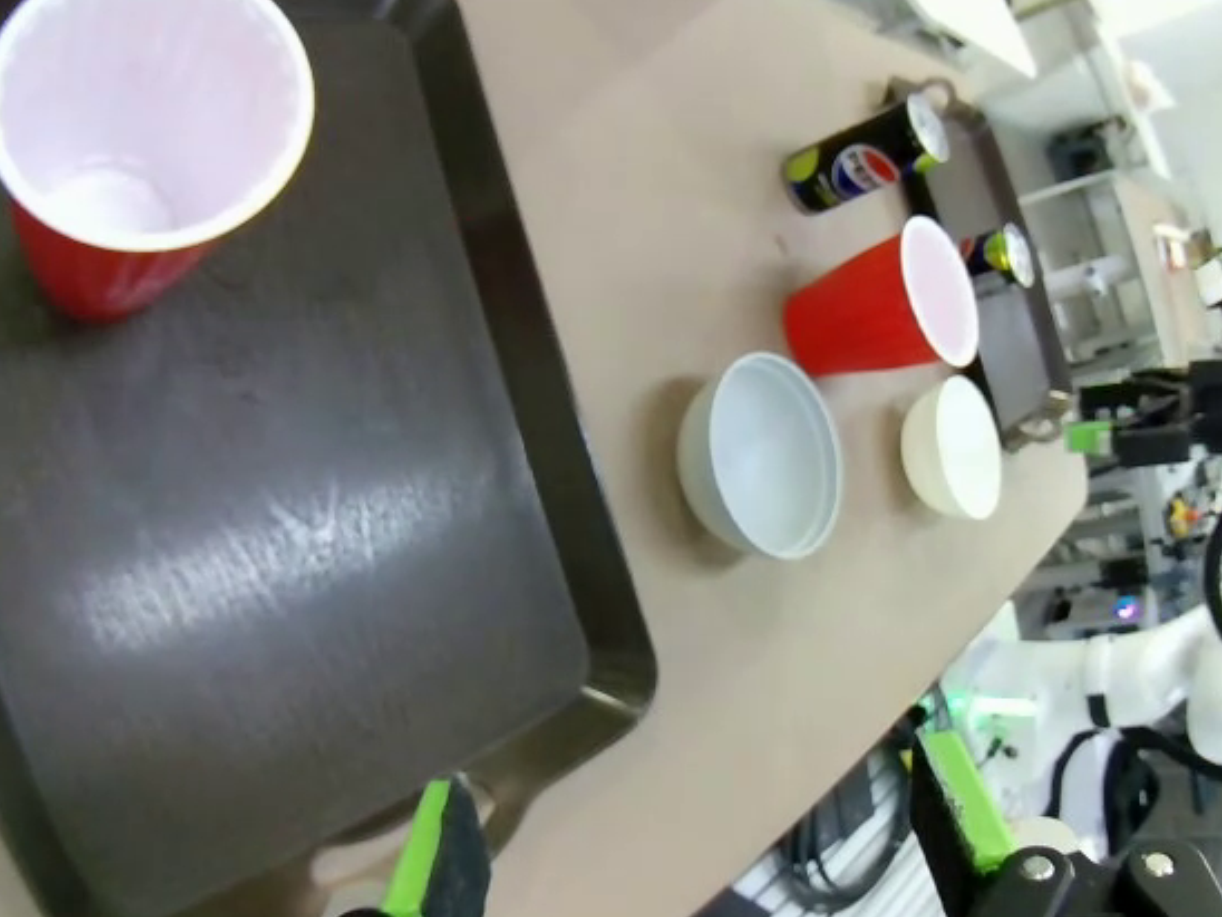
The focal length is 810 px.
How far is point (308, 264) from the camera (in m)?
0.32
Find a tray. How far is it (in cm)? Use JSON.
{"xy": [288, 558], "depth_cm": 29.6}
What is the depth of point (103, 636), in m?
0.24
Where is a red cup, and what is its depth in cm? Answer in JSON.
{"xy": [897, 304], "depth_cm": 44.9}
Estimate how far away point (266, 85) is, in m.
0.21
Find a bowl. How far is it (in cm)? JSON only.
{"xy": [759, 447], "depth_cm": 47.3}
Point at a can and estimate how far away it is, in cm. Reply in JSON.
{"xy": [902, 141], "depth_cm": 50.7}
